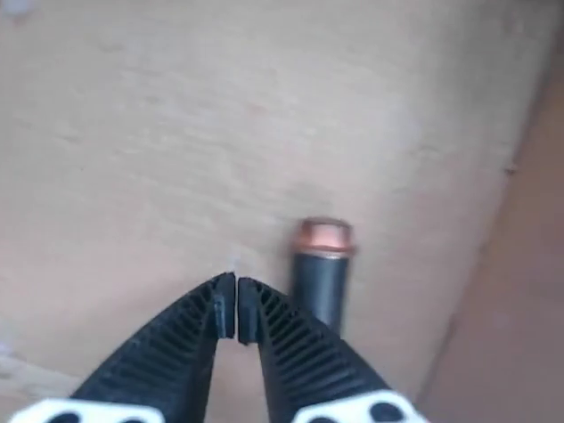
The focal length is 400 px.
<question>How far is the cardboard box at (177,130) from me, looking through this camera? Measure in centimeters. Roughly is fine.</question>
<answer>It's about 14 centimeters away.</answer>
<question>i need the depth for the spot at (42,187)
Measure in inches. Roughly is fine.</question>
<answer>Depth: 6 inches.</answer>
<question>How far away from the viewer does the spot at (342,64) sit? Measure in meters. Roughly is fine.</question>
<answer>It's 0.13 meters away.</answer>
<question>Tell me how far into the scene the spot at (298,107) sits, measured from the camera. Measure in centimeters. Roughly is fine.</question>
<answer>Depth: 13 centimeters.</answer>
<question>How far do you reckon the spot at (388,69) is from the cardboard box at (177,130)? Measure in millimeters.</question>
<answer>Straight line: 72 millimeters.</answer>
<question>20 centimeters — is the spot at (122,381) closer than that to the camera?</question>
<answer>yes</answer>
